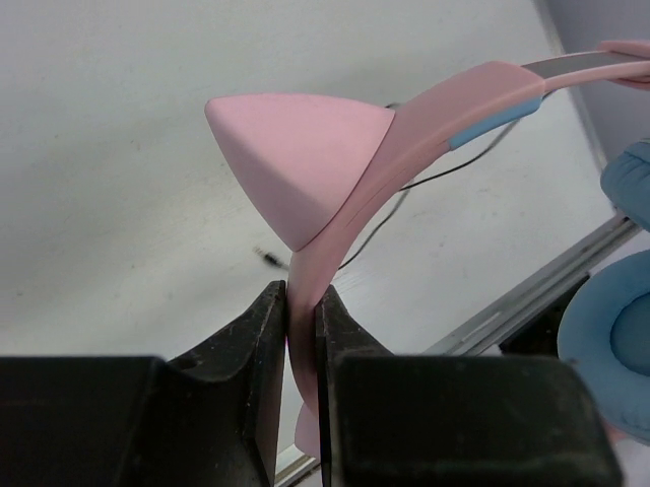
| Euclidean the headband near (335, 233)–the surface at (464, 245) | 457 millimeters. |
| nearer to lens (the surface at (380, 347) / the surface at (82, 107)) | The surface at (380, 347). |
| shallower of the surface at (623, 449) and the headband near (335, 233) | The headband near (335, 233). |
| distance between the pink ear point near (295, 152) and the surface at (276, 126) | 9 millimeters. |
